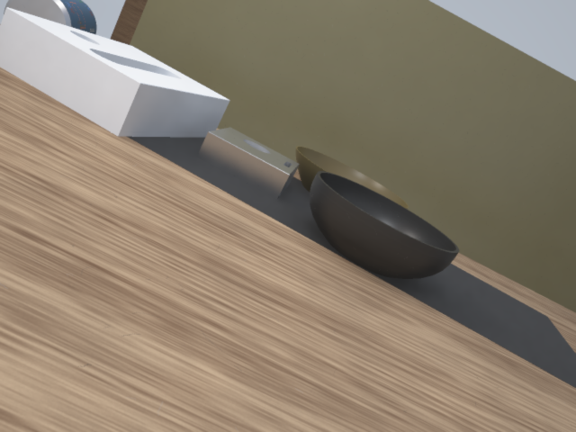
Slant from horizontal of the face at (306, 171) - 53 deg
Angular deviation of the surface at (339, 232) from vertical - 35 deg
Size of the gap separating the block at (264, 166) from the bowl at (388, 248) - 1.2 inches
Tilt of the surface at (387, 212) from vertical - 11 deg
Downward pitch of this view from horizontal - 14 deg
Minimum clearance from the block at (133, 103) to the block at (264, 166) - 1.0 inches
